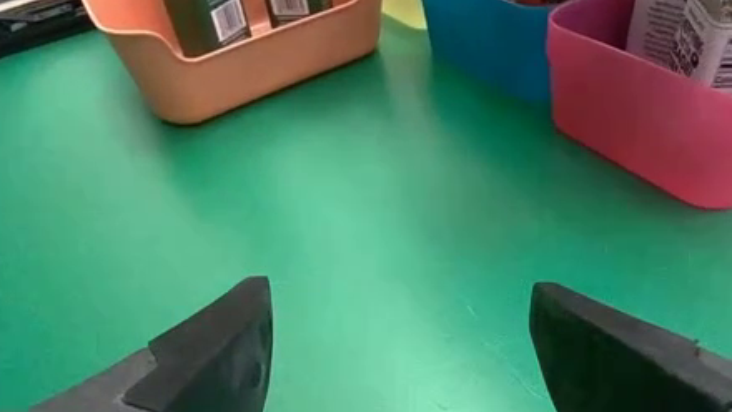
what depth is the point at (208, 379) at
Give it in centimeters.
roughly 7.3 centimeters
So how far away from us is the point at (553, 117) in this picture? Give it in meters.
roughly 0.324 meters
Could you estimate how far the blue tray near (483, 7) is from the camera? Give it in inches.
roughly 13.0 inches
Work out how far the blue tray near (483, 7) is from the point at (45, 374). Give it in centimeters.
roughly 30.5 centimeters
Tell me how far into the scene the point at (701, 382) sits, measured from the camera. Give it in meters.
roughly 0.064 meters
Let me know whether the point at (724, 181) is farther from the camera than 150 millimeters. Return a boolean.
true
